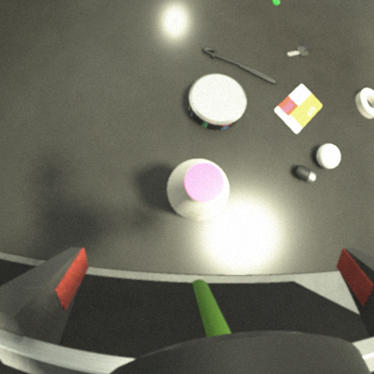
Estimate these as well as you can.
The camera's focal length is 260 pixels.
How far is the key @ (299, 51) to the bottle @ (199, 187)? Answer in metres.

0.394

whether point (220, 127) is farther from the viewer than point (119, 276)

no

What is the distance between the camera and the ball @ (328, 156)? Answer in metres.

0.351

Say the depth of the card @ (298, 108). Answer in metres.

0.394

